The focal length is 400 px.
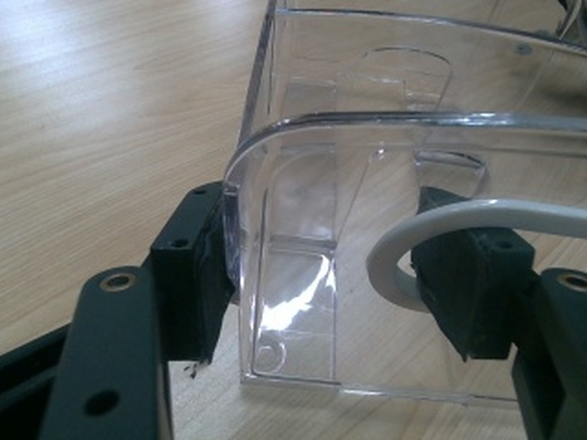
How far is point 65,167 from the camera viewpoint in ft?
0.781

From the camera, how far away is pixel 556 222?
82 millimetres

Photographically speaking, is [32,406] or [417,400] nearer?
[32,406]

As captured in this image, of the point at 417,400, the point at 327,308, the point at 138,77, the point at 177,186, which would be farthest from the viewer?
the point at 138,77

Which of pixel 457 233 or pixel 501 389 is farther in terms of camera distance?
pixel 501 389

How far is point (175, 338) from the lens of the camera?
8.3cm

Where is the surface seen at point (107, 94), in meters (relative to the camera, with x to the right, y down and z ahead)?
(-0.132, -0.089, 0.284)

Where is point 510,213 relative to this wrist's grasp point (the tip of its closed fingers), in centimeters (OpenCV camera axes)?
(3.5, -0.3, -2.8)

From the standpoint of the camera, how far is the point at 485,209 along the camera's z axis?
3.32 inches

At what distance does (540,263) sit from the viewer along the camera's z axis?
0.232 meters

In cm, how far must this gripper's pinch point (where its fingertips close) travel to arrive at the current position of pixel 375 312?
10.4

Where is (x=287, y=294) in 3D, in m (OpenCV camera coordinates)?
(-0.003, 0.038, 0.203)

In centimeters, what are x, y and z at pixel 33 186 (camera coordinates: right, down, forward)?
(-14.8, -1.9, 22.7)

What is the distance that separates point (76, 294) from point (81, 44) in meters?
0.227

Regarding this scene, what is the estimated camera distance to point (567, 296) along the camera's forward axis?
0.224 ft

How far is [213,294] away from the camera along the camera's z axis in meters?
0.088

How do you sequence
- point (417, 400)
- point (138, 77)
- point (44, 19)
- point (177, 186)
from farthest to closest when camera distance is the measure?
point (44, 19)
point (138, 77)
point (177, 186)
point (417, 400)

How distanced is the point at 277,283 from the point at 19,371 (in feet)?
0.471

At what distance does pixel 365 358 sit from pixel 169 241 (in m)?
0.136

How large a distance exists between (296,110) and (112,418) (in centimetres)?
26.6

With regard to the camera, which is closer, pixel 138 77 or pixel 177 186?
pixel 177 186

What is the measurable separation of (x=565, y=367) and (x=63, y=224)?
226 mm

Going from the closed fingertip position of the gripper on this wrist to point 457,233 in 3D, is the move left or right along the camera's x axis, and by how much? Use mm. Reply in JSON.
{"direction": "right", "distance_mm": 25}

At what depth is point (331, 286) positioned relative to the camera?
207mm

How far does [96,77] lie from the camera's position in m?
0.294

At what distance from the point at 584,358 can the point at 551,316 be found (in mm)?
11

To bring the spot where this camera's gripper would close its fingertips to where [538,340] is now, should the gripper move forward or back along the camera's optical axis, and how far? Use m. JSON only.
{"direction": "back", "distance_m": 0.039}
